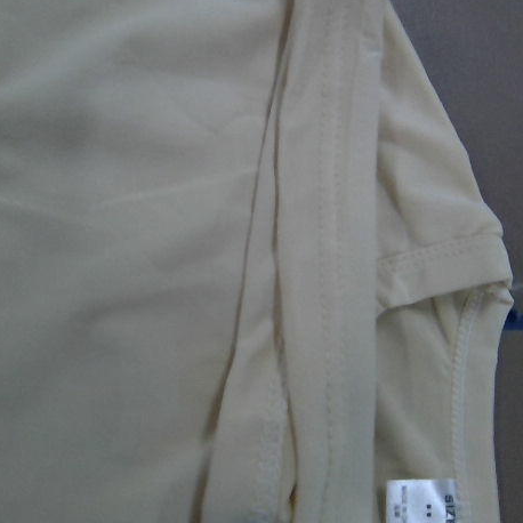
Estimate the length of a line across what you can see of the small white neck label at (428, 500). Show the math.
Real span ≈ 2.4 cm
Edges: (386, 500), (457, 500)
Apparent span = 457 − 386 = 71 px
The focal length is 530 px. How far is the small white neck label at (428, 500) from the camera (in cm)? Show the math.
Depth = focal length × real span ÷ apparent span = 530 × 2.4 ÷ 71 = 17.9 cm
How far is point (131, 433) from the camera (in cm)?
16.7
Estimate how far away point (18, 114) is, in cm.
18.8
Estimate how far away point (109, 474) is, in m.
0.16
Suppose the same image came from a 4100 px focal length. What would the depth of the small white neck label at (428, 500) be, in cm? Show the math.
Depth = focal length × real span ÷ apparent span = 4100 × 2.4 ÷ 71 = 138.6 cm
